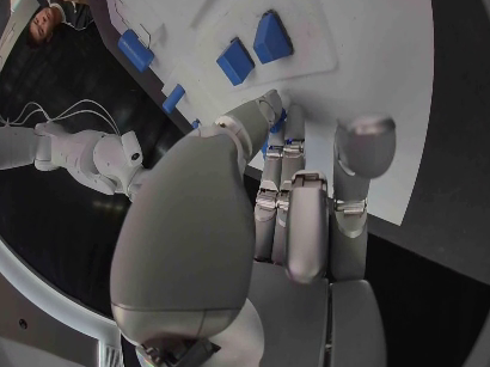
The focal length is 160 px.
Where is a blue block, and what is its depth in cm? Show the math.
Pixel: (236, 61)
Opposite edges: (226, 49), (246, 77)
Span in the image = √((246 − 226)² + (77 − 49)²) = 34 px
True span ≈ 2.1 cm
Depth = focal length × true span / span in the image = 160 × 2.1 / 34 = 9.9 cm
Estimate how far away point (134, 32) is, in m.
0.191
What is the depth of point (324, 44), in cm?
7.0
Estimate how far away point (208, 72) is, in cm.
16.7
